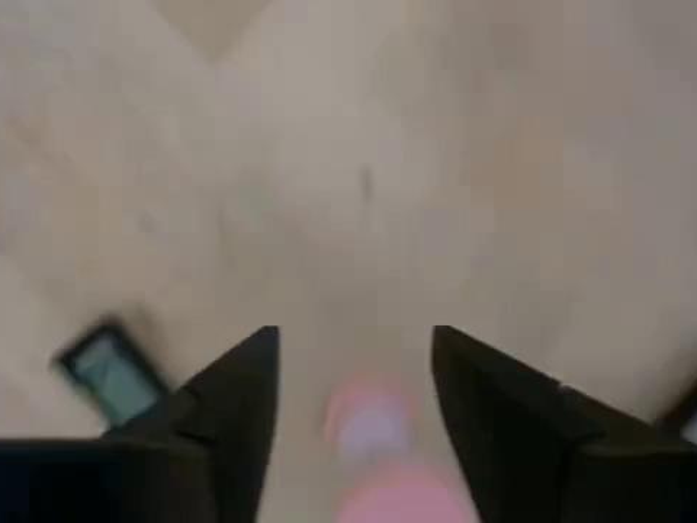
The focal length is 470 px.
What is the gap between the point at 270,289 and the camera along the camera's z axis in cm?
23.3

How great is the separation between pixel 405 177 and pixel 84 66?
6.66 inches

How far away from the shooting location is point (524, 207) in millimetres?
243

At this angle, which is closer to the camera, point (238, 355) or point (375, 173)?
point (238, 355)

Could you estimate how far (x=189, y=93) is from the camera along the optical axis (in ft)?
0.748

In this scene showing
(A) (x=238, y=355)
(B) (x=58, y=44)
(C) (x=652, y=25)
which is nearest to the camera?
(A) (x=238, y=355)

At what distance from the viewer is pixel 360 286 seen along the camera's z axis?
0.237 meters

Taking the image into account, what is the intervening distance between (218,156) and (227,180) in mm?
13

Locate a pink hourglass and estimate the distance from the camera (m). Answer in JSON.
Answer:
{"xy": [371, 426], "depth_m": 0.239}

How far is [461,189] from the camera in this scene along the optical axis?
0.240 meters

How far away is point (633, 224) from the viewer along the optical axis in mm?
248

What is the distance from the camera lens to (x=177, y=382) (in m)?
0.231

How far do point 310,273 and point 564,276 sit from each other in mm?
128

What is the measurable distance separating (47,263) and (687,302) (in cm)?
32.4

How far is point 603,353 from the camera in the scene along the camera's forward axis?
0.248 metres

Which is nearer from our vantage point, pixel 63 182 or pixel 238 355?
pixel 238 355

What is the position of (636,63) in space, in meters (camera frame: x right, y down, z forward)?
(0.143, -0.099, 0.246)

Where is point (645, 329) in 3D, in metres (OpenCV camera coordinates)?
(0.150, 0.034, 0.249)
